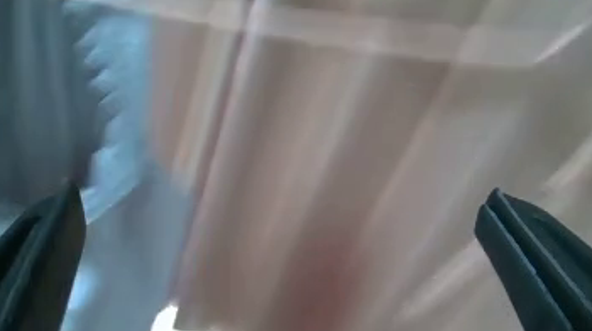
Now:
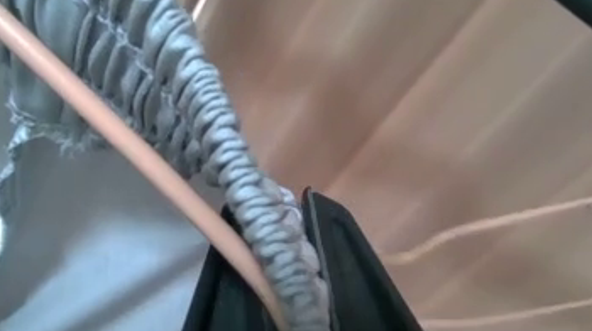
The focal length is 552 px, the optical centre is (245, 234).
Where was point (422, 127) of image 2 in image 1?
[508, 43]
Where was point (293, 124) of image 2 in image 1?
[378, 69]
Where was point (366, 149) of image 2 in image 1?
[455, 79]
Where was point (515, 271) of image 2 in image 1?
out of view
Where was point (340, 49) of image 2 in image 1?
out of view
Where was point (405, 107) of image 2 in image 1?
[487, 27]
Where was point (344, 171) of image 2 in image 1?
[436, 106]
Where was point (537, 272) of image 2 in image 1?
out of view
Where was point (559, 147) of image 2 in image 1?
out of view
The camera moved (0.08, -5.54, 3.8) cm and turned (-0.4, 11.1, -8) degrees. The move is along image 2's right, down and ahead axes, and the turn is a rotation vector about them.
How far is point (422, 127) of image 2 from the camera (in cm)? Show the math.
In image 1: (508, 43)
Lens distortion: small
Without the rotation = (508, 43) rotated by (0.4, -11.1, 8) degrees = (409, 81)
Shift in y = 81 - 127 = -46 px
Pixels from centre = 81 - 234 = -153 px
Depth = (focal length · move down - pixels from centre · move ahead) / shift = (552 · (-5.54) - (-153) · 3.8) / (-46) = (-3058.08 - (-581.4)) / (-46) = -2476.68 / (-46) = 53.8 cm
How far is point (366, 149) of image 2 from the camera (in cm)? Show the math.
In image 1: (455, 79)
Lens distortion: small
Without the rotation = (455, 79) rotated by (0.4, -11.1, 8) degrees = (359, 105)
Shift in y = 105 - 149 = -44 px
Pixels from centre = 105 - 234 = -129 px
Depth = (focal length · move down - pixels from centre · move ahead) / shift = (552 · (-5.54) - (-129) · 3.8) / (-44) = (-3058.08 - (-490.2)) / (-44) = -2567.88 / (-44) = 58.4 cm
